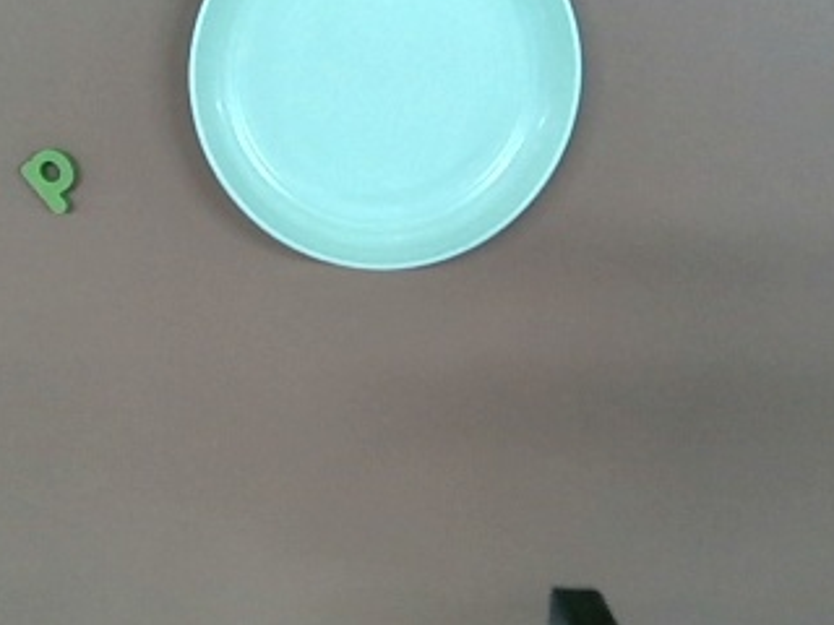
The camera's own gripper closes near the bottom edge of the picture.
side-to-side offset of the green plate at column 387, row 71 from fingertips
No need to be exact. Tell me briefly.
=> Estimate: 5 centimeters to the right.
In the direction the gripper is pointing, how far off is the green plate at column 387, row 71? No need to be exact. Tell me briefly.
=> About 38 centimeters along the axis.
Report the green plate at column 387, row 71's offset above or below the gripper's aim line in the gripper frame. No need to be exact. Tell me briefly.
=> Just 11 centimeters up.
